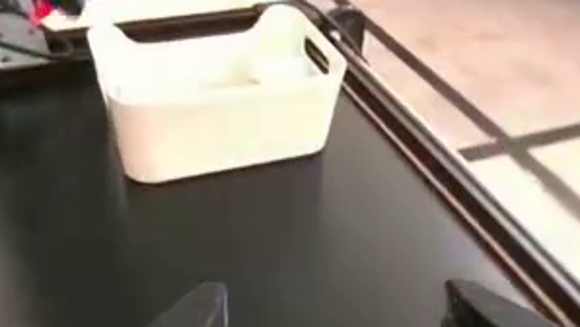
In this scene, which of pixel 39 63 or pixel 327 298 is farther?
pixel 39 63

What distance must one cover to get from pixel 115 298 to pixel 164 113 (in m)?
0.140

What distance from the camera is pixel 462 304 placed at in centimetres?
9.7

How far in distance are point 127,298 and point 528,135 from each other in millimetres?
2015

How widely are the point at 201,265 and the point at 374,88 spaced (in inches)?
10.98

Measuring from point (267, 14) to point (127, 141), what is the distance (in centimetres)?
20.1

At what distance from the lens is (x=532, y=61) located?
2655mm

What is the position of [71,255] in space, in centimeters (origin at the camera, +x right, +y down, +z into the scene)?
(-15.4, 6.5, 44.3)

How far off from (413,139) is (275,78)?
137 mm

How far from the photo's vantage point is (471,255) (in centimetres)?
47.1

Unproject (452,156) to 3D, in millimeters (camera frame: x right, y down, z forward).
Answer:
(139, -5, 548)

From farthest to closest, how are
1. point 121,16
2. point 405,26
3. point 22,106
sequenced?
point 405,26
point 121,16
point 22,106

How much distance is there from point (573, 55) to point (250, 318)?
2663 mm

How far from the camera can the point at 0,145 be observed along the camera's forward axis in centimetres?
54.4

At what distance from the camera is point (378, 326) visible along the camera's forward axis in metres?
0.411

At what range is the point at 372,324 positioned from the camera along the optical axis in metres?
0.412

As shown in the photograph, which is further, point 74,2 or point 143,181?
point 143,181

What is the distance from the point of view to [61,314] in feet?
1.314

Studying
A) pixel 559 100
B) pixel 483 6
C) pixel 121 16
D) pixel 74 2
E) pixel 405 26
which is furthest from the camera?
pixel 483 6

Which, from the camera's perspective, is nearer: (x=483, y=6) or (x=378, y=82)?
(x=378, y=82)

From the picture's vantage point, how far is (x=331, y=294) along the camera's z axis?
0.430 metres

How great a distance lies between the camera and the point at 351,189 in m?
0.527

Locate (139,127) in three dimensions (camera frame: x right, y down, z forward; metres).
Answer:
(-0.112, -0.026, 0.476)
